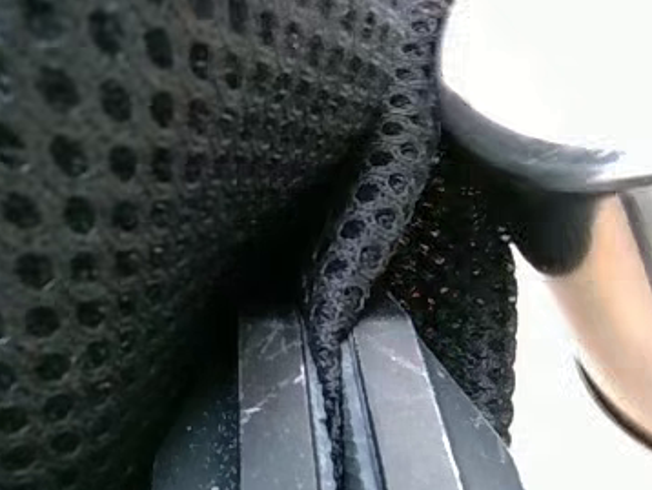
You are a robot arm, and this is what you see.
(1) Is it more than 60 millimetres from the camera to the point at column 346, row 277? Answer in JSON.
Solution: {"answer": true}
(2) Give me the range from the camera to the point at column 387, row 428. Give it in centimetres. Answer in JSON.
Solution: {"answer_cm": 6.4}
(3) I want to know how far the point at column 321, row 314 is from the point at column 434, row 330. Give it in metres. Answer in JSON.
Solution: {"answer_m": 0.031}
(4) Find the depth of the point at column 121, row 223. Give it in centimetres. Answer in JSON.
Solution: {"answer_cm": 5.9}
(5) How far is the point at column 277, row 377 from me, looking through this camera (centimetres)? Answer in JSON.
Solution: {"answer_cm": 6.7}
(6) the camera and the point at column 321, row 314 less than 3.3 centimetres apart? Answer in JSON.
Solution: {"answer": false}
